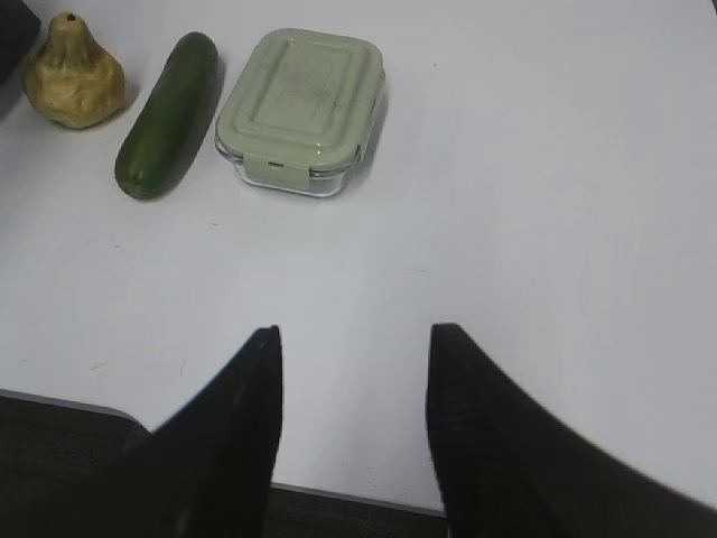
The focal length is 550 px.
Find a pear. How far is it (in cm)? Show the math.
Position in the image: (73, 79)
Edge pixels: (35, 107), (105, 49)
Size in pixels = sqrt((105 - 35)**2 + (107 - 49)**2) = 91 px
Actual size ~ 6.9 cm
Depth = focal length * actual size / size in pixels = 550 * 6.9 / 91 = 41.7 cm
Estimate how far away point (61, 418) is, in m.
0.326
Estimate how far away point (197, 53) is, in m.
0.452
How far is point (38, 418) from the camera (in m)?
0.325
